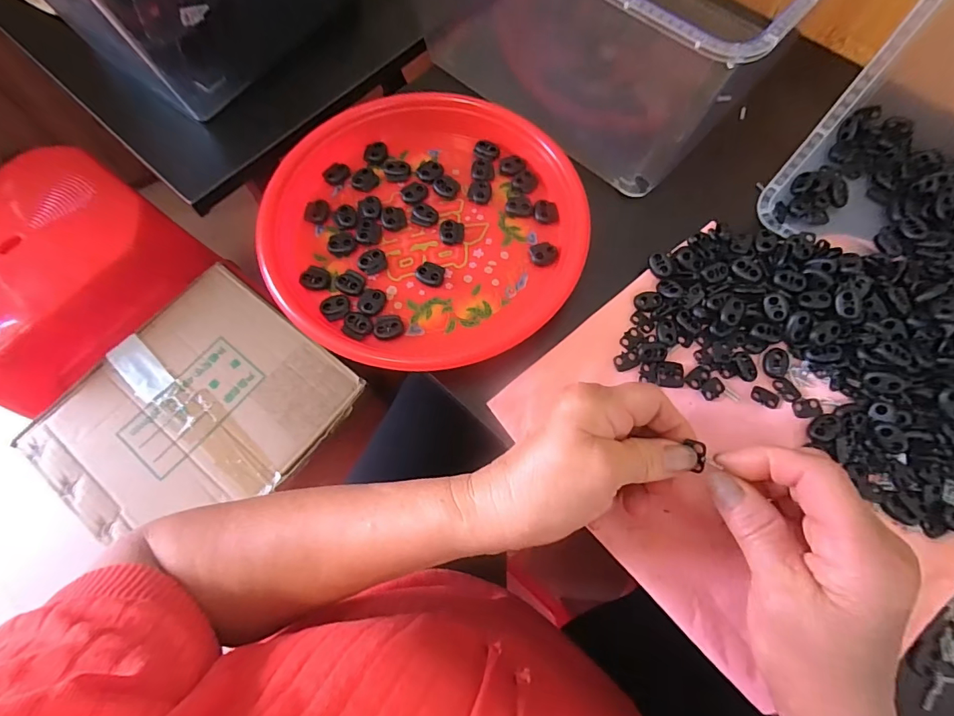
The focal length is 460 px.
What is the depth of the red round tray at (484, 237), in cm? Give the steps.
Edge pixels: (256, 230), (590, 230)
Physical span: about 25.7 cm
Span in pixels = 590 - 256 = 334 px
Distance = focal length * physical span / span in pixels = 460 * 25.7 / 334 = 35.4 cm
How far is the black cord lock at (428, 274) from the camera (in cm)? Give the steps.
Edge pixels: (415, 272), (445, 272)
Physical span: about 2.3 cm
Span in pixels = 445 - 415 = 30 px
Distance = focal length * physical span / span in pixels = 460 * 2.3 / 30 = 35.3 cm
